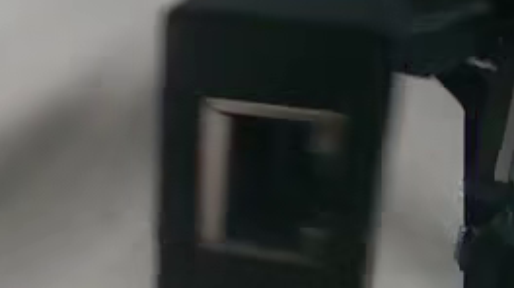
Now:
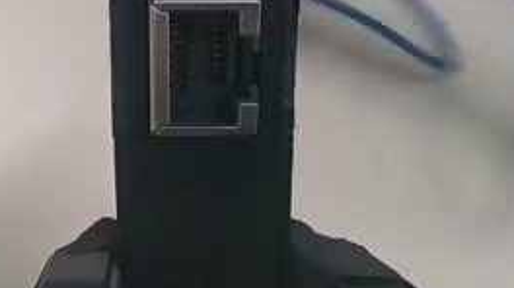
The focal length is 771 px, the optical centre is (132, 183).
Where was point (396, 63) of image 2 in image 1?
hidden
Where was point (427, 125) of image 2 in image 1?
hidden
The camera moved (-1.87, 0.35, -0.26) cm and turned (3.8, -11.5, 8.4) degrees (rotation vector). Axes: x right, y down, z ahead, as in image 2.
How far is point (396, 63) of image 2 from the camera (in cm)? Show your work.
In image 1: hidden, so can't triangulate
Estimated depth ~ 38.7 cm
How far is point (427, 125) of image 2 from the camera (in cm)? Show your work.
In image 1: hidden, so can't triangulate
Estimated depth ~ 34.7 cm
